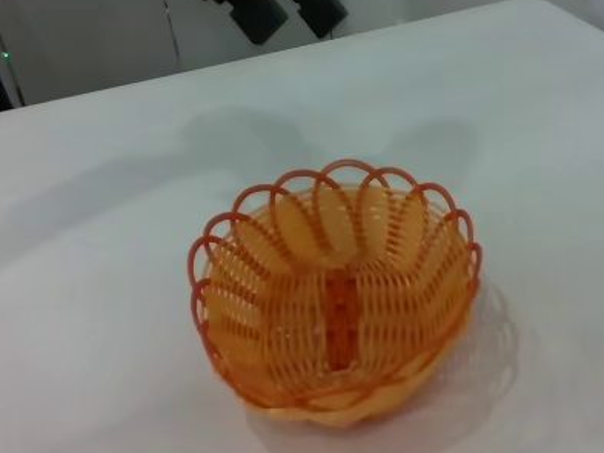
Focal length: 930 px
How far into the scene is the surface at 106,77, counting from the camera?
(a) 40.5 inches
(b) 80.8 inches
b
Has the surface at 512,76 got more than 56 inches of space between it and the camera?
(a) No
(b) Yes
a
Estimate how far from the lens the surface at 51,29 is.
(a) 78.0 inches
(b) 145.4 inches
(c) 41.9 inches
a
